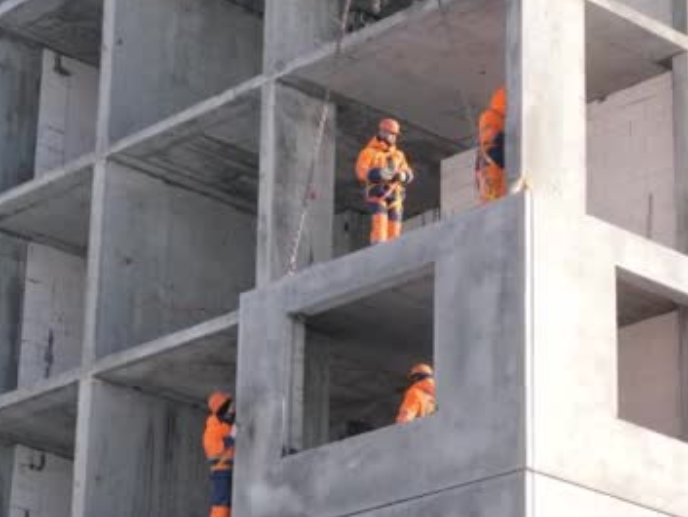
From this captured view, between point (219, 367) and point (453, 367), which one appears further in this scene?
point (219, 367)

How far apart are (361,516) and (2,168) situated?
1229 cm

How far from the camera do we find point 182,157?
34.6 metres

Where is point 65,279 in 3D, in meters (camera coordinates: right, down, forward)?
(-4.38, 0.34, 38.66)

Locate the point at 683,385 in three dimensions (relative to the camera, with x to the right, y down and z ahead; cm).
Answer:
(401, 150, 2936)

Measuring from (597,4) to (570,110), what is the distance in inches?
60.5

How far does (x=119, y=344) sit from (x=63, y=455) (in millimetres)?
4381

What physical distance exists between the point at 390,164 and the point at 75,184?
7.26 meters

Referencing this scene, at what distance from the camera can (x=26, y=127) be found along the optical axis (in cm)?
3845

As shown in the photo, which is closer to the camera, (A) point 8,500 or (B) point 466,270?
(B) point 466,270

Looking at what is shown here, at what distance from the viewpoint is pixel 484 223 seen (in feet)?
90.4

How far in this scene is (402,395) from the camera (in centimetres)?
3483

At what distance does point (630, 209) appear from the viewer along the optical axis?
30514mm

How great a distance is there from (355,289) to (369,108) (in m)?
4.31

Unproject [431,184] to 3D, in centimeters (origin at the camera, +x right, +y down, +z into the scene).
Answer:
(127, -108, 3593)

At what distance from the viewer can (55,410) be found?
117 ft

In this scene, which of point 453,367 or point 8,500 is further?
point 8,500

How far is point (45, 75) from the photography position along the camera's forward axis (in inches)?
1536

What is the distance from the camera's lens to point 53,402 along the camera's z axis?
35.1 m

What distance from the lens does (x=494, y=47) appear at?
102ft

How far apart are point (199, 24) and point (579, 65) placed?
8912mm
